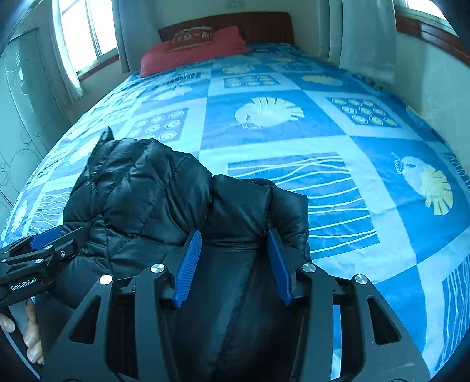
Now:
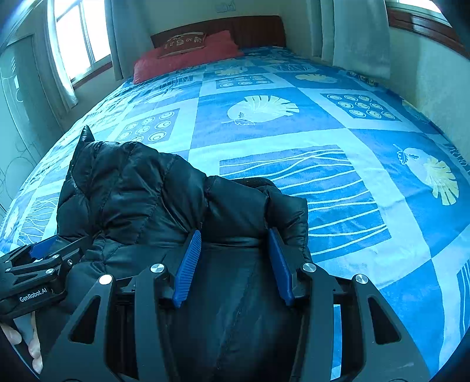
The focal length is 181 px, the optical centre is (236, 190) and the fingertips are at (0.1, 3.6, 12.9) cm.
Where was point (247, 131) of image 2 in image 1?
[253, 135]
